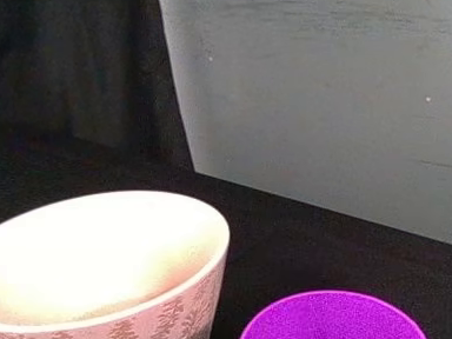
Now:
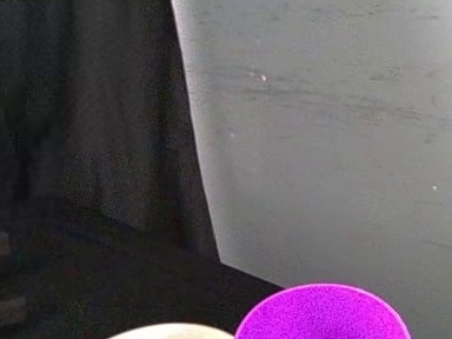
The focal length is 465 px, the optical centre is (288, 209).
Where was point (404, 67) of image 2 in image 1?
out of view
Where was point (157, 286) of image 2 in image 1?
hidden
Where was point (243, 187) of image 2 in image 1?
[223, 117]
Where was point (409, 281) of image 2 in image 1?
[400, 207]
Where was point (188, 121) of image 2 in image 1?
[162, 40]
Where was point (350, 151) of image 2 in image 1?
[337, 65]
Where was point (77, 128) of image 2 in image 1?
[40, 49]
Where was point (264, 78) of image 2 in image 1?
out of view
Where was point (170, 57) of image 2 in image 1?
out of view
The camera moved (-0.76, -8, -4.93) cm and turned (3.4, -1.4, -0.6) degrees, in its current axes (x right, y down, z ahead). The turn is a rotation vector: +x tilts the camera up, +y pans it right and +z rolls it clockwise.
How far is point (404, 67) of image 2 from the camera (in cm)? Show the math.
Same point in image 1: out of view, so can't triangulate
Depth ≈ 65.9 cm
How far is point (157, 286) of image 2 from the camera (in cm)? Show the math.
Same point in image 1: hidden, so can't triangulate
Depth ≈ 53.7 cm
